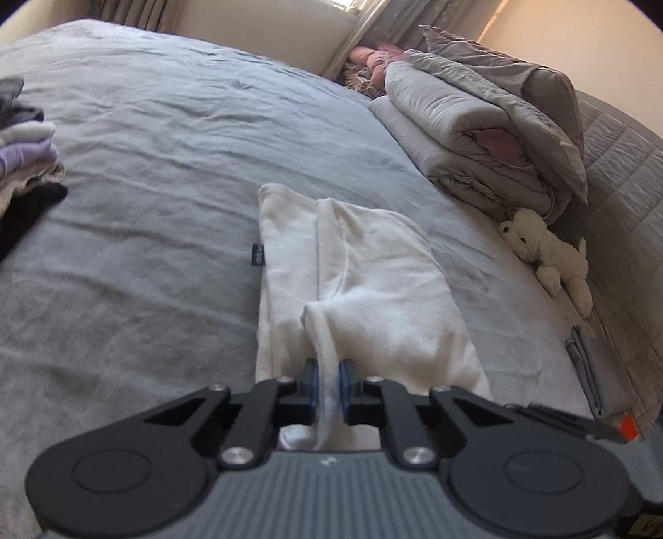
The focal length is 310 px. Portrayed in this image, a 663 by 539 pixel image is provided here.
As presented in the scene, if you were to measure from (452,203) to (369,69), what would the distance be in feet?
4.631

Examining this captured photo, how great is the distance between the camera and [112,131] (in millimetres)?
258

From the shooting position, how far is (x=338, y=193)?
37.6cm

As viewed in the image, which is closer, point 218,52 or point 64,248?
point 64,248

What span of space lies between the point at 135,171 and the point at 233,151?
0.436 ft

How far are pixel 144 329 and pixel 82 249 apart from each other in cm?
8.1

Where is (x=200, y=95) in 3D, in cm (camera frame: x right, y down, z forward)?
(-22.0, -34.4, 42.9)

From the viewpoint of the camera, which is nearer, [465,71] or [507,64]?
[507,64]

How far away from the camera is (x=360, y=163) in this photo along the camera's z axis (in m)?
0.498

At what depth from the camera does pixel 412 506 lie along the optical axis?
45 mm

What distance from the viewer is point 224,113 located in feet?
1.349

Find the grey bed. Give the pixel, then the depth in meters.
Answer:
[145,207], 0.213 meters

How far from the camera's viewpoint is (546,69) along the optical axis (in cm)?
47.1

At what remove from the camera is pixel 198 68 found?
55.9 cm

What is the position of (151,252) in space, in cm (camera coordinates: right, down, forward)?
(-12.3, -2.8, 19.2)

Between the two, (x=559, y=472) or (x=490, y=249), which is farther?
(x=490, y=249)

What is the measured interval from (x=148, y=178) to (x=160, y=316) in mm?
152

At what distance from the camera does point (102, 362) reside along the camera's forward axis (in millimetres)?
130
